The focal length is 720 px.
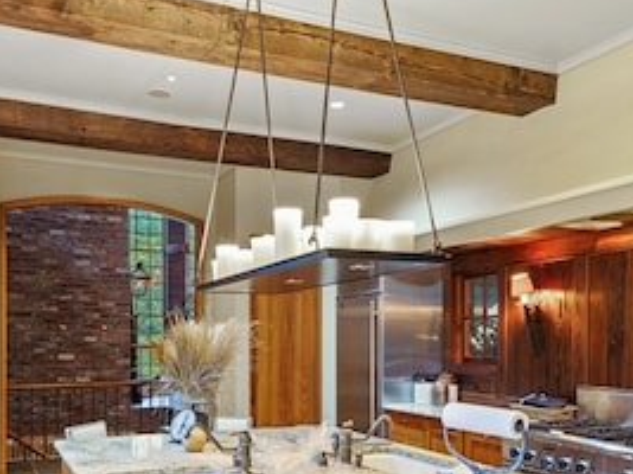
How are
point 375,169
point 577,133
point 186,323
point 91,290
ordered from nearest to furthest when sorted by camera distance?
point 186,323 < point 577,133 < point 375,169 < point 91,290

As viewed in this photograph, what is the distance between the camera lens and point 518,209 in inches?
181

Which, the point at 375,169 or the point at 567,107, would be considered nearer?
the point at 567,107

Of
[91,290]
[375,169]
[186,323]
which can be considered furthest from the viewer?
[91,290]

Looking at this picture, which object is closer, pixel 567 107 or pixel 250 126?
pixel 567 107

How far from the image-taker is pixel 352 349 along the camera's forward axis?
20.7ft

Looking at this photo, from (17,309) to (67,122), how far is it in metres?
4.49

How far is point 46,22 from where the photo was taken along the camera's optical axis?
337cm

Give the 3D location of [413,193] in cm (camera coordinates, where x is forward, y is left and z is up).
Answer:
(611, -80, 33)

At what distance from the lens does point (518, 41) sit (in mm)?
4213

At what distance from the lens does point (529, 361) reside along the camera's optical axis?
16.2ft

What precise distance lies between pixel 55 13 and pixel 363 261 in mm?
1989

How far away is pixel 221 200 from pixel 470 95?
10.5 ft

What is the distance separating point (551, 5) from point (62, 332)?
740 cm

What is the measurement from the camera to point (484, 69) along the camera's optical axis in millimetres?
4374

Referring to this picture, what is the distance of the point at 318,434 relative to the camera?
12.6 feet

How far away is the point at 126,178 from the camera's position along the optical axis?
6992 mm

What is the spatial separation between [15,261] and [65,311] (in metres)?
0.87

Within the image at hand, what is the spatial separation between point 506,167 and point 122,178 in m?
3.73

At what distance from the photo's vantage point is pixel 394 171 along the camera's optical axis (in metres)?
6.54

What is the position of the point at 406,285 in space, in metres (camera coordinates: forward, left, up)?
(5.97, -0.74, -0.43)

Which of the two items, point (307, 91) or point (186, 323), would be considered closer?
point (186, 323)

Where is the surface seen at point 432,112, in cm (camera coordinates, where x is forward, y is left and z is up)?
(548, -84, 88)
